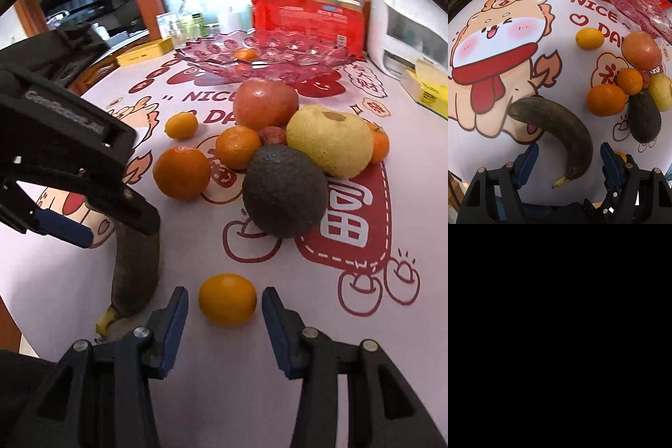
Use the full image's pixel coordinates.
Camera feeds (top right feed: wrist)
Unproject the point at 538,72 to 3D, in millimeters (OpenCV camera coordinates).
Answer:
(-26, -47, 119)

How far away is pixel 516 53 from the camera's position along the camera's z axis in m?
0.110

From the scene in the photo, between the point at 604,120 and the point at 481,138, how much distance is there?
18.2cm

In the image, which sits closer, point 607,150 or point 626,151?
point 607,150

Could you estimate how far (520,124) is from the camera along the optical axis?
0.410 ft

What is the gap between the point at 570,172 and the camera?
4.86 inches

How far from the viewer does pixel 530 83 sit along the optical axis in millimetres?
120

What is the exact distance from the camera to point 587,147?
114mm

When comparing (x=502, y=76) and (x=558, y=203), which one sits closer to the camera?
(x=502, y=76)

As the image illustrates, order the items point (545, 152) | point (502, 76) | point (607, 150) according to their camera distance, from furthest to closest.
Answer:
point (545, 152) → point (502, 76) → point (607, 150)

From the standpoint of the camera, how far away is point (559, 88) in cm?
12.6

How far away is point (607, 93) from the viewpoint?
0.324 feet

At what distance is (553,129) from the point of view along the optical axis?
10.5 centimetres

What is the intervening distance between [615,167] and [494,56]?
179 millimetres

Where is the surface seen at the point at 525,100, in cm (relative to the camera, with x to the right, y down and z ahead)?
(-3.5, -1.1, 10.3)

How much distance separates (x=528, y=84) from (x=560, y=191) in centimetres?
18.4

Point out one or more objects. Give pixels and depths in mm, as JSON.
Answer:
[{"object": "banana", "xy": [562, 127], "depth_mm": 104}]

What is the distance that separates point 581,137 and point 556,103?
4.5cm
